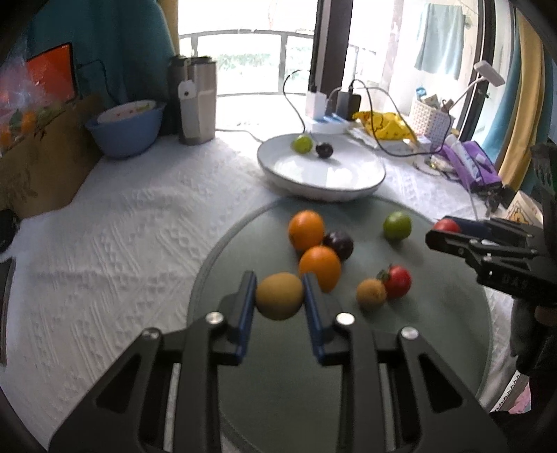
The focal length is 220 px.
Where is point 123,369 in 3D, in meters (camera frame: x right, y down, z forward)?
(-0.052, 0.048, 0.045)

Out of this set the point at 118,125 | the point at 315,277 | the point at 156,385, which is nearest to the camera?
the point at 156,385

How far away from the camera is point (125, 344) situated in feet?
0.376

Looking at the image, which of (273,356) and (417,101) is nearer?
(273,356)

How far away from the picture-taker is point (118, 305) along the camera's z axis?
135mm

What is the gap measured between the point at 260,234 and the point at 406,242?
0.161 metres

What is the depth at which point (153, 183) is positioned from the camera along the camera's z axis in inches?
10.03

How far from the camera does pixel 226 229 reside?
0.210 m

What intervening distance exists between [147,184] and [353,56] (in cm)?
228.4

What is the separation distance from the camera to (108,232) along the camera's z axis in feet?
0.610

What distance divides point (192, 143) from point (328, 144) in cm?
23.4

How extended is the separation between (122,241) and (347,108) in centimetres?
47.0

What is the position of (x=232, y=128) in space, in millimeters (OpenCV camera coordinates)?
(-96, -206, 409)

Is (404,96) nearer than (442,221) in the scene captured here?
No

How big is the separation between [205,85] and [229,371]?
37.3 centimetres

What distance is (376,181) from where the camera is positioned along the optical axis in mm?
250

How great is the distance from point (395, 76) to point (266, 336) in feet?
8.144

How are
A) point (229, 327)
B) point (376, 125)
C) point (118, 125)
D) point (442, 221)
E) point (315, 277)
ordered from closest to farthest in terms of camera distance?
point (229, 327) < point (315, 277) < point (442, 221) < point (118, 125) < point (376, 125)

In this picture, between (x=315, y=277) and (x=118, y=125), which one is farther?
(x=118, y=125)

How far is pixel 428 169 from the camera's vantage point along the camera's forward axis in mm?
346

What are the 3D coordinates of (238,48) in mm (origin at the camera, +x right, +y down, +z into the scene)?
(-329, -1470, 1294)

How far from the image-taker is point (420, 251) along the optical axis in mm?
200

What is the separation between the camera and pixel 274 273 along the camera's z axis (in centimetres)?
17.6
